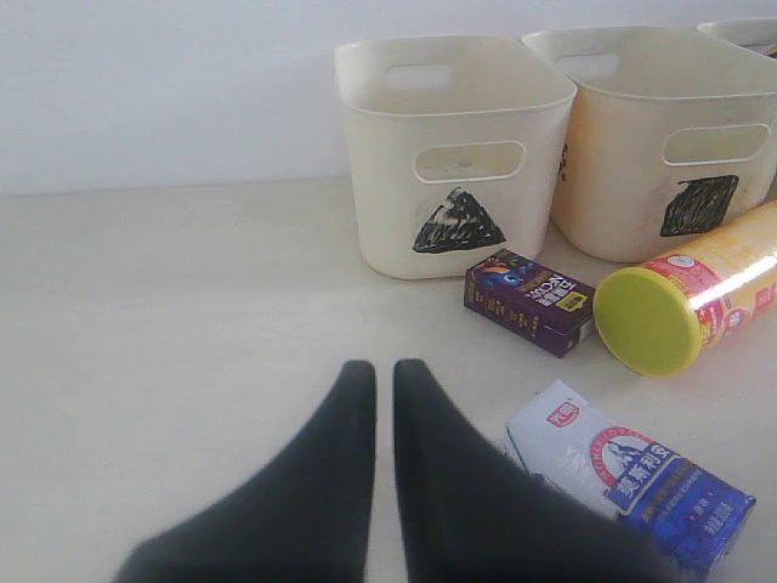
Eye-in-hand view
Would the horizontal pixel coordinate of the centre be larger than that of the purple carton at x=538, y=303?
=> No
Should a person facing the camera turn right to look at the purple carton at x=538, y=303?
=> No
